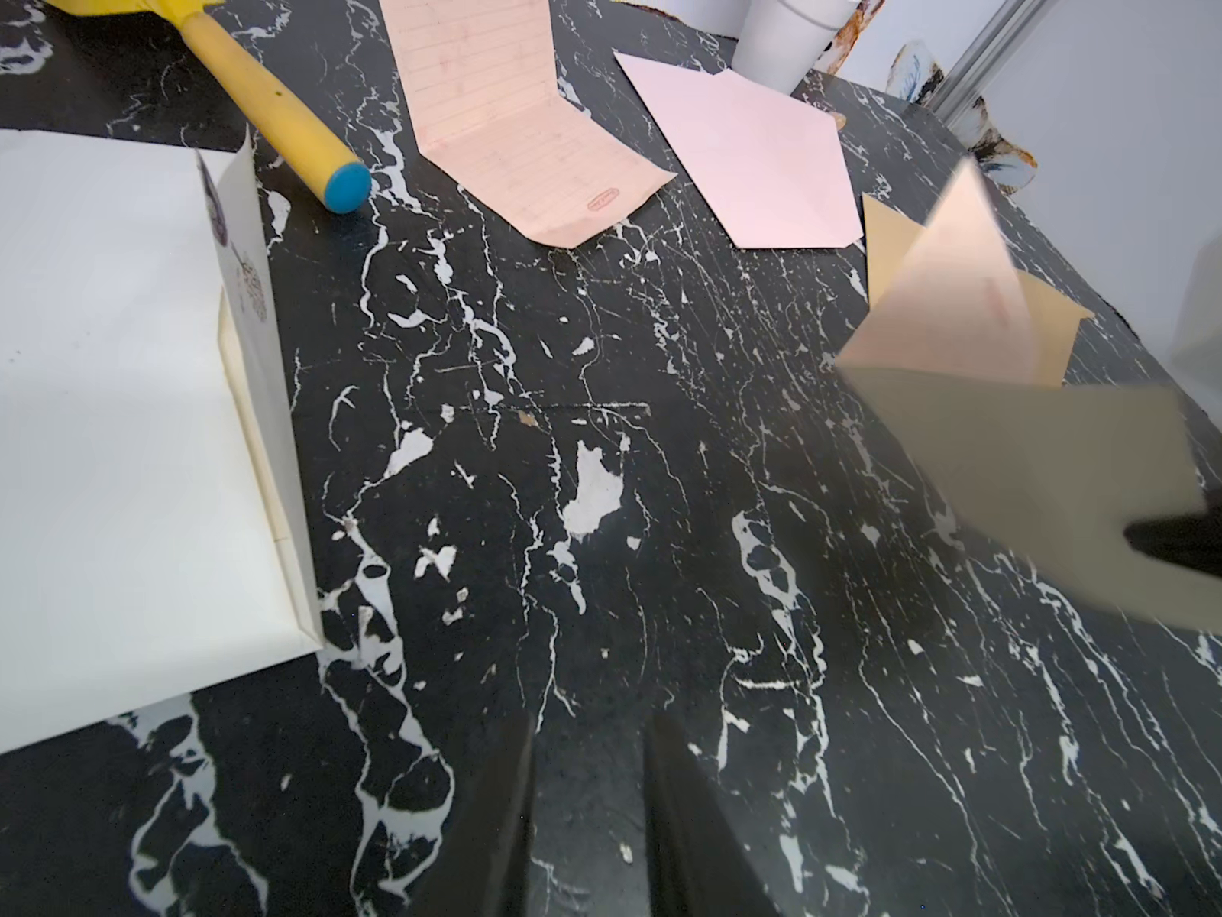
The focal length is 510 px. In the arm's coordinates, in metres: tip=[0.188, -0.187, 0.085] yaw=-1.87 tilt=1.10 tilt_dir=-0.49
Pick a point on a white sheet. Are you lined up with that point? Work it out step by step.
White sheet: pixel (82, 587)
Spot straight below the gripper: (502, 769)
Gap right in the image: about -0.119 m
Gap up in the image: about 0.036 m
Image right, in the arm's axes = (cos(yaw), sin(yaw)) = (cos(-1.87), sin(-1.87)) = (-0.295, -0.956)
Image up, in the arm's axes = (-sin(yaw), cos(yaw)) = (0.956, -0.295)
Move = gap right * image right + gap up * image up = -0.119 * (-0.295, -0.956) + 0.036 * (0.956, -0.295) = (0.070, 0.103) m
Target = tip + move = (0.188, -0.187) + (0.070, 0.103) = (0.258, -0.084) m
Length of the move = sqrt(0.070^2 + 0.103^2) = 0.125 m
Lined up (within 0.02 m)? 0.125 >= 0.02, so no
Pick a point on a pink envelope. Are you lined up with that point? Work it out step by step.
Pink envelope: pixel (758, 150)
Spot straight below the gripper: (502, 769)
Gap right in the image: about 0.167 m
Gap up in the image: about 0.414 m
Image right, in the arm's axes = (cos(yaw), sin(yaw)) = (cos(-1.87), sin(-1.87)) = (-0.295, -0.956)
Image up, in the arm's axes = (-sin(yaw), cos(yaw)) = (0.956, -0.295)
Move = gap right * image right + gap up * image up = 0.167 * (-0.295, -0.956) + 0.414 * (0.956, -0.295) = (0.347, -0.282) m
Target = tip + move = (0.188, -0.187) + (0.347, -0.282) = (0.535, -0.469) m
Length of the move = sqrt(0.347^2 + (-0.282)^2) = 0.447 m
Lined up (within 0.02 m)? 0.447 >= 0.02, so no
